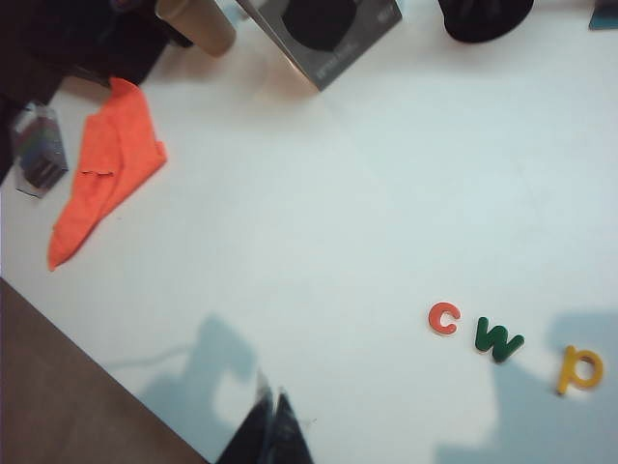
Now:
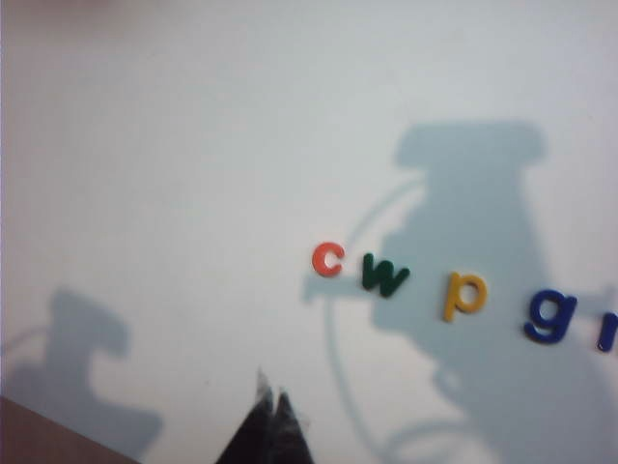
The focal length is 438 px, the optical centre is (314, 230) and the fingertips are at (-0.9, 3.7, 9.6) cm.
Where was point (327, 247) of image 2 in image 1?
[445, 308]
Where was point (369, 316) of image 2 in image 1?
[478, 376]
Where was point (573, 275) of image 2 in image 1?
out of view
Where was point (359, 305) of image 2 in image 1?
[470, 365]
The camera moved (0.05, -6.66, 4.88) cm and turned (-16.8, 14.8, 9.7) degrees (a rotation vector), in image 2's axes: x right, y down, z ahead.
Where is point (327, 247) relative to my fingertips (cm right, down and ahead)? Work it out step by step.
Same point in image 1: (445, 308)
Lens distortion: small
Without the rotation = (445, 308) rotated by (16.8, -14.8, -9.7) degrees = (328, 165)
Parallax in y = 165 - 247 = -82 px
Pixels from centre = 165 - 230 = -65 px
Depth = (focal length * move down - pixels from centre * move ahead) / parallax = (438 * (-6.66) - (-65) * 4.88) / (-82) = (-2917.08 - (-317.2)) / (-82) = -2599.88 / (-82) = 31.7 cm
Right of the camera = (x - centre x) * depth / focal length = (327 - 314) * 31.7 / 438 = 0.9 cm
Down from the camera = (y - centre y) * depth / focal length = (247 - 230) * 31.7 / 438 = 1.2 cm
From the fingertips = (right, down, depth) - fingertips = (0.9, 1.2, 31.7) - (-0.9, 3.7, 9.6) = (1.8, -2.5, 22.1) cm
If I closed now, would that point be between the fingertips? no
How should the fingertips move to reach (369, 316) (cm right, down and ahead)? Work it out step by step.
Same point in image 1: (478, 376)
Lens distortion: small
Without the rotation = (478, 376) rotated by (16.8, -14.8, -9.7) degrees = (363, 221)
Parallax in y = 221 - 316 = -95 px
Pixels from centre = 221 - 230 = -9 px
Depth = (focal length * move down - pixels from centre * move ahead) / parallax = (438 * (-6.66) - (-9) * 4.88) / (-95) = (-2917.08 - (-43.92)) / (-95) = -2873.16 / (-95) = 30.2 cm
Right of the camera = (x - centre x) * depth / focal length = (369 - 314) * 30.2 / 438 = 3.8 cm
Down from the camera = (y - centre y) * depth / focal length = (316 - 230) * 30.2 / 438 = 5.9 cm
From the fingertips = (right, down, depth) - fingertips = (3.8, 5.9, 30.2) - (-0.9, 3.7, 9.6) = (4.7, 2.2, 20.6) cm
If I closed now, would that point be between the fingertips? no
